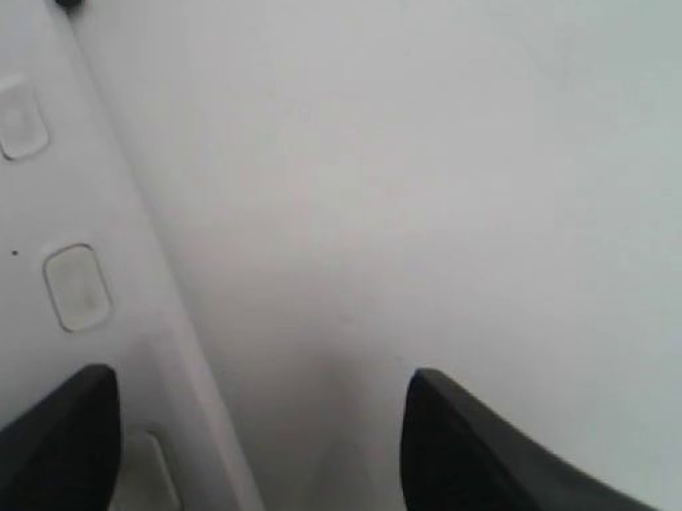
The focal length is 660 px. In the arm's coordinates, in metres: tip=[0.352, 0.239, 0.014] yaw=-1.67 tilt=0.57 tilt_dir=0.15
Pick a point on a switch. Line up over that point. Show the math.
Switch: at (148, 482)
Spot straight below the gripper: (276, 439)
Gap right in the image ≈ -0.021 m
Gap up in the image ≈ -0.006 m
Image right, in the arm's axes = (cos(yaw), sin(yaw)) = (cos(-1.67), sin(-1.67)) = (-0.099, -0.995)
Image up, in the arm's axes = (-sin(yaw), cos(yaw)) = (0.995, -0.099)
Move = gap right × image right + gap up × image up = -0.021 × (-0.099, -0.995) + (-0.006) × (0.995, -0.099) = (-0.004, 0.021) m
Goal = tip + move = (0.352, 0.239) + (-0.004, 0.021) = (0.348, 0.260) m
Distance to move = √((-0.004)² + 0.021²) = 0.021 m
Lined up before moving (within 0.02 m)? 0.021 ≥ 0.02, so no
